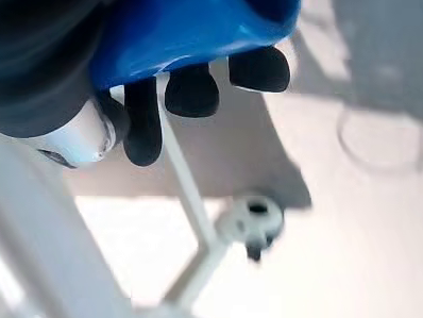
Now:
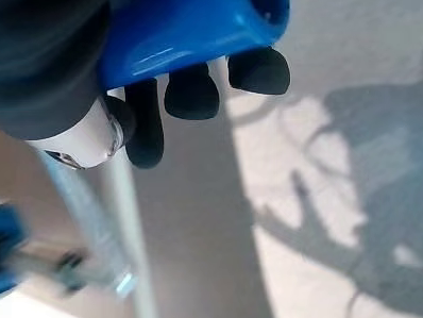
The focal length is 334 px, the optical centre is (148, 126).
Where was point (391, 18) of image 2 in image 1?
out of view
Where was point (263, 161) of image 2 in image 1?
hidden
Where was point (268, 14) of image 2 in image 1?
on the gripper
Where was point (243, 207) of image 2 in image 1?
hidden
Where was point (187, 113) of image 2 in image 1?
on the gripper
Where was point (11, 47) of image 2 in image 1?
on the gripper
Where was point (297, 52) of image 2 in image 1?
out of view
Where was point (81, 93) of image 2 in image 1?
on the gripper
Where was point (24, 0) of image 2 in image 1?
on the gripper
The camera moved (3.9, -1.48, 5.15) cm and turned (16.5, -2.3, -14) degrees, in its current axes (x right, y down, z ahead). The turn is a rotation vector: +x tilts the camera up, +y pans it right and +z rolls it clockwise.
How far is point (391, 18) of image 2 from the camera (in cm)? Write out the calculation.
Same point in image 1: out of view, so can't triangulate
Depth ≈ 39.2 cm
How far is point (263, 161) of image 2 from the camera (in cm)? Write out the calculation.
Same point in image 1: hidden, so can't triangulate
Depth ≈ 47.8 cm
